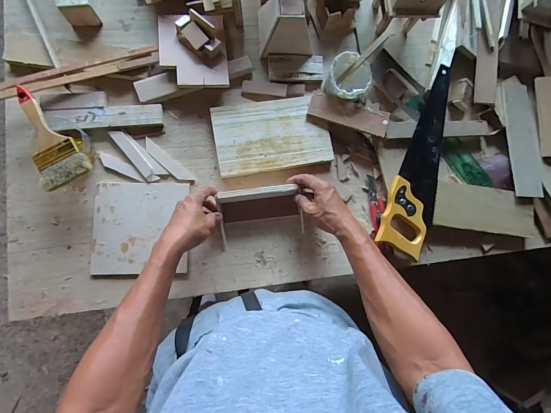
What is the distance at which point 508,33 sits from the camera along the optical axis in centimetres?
67.6

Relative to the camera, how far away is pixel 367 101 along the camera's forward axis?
65.2 centimetres

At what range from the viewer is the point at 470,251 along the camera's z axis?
0.636 metres

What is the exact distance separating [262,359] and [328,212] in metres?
0.266

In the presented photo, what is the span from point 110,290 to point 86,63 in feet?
1.450

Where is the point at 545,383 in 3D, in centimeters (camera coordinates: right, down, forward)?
(117.1, 76.9, 128.8)

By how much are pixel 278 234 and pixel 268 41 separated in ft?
1.317

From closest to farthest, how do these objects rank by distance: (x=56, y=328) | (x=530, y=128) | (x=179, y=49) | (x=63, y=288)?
(x=63, y=288) < (x=179, y=49) < (x=530, y=128) < (x=56, y=328)

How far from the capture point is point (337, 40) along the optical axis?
67.3 centimetres

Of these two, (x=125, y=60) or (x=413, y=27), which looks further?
(x=413, y=27)

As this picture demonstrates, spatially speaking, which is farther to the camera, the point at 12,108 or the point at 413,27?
the point at 413,27

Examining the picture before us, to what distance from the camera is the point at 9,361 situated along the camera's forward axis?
1.224m

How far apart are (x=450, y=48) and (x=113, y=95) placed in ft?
2.408

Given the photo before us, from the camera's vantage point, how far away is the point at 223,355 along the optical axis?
0.309 meters

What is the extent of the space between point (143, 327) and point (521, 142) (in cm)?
81.9

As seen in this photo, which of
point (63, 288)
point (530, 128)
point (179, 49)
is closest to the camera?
point (63, 288)

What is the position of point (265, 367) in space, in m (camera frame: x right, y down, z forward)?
(-0.010, 0.156, 0.286)

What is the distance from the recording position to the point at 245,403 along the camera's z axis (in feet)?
0.788

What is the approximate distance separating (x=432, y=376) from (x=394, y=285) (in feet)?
0.384

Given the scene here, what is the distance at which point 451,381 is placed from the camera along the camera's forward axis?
301 millimetres

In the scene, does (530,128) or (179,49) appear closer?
(179,49)

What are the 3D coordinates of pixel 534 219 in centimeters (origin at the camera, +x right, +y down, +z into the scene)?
(56.6, 2.9, 64.7)

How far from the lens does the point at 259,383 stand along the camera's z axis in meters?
0.268
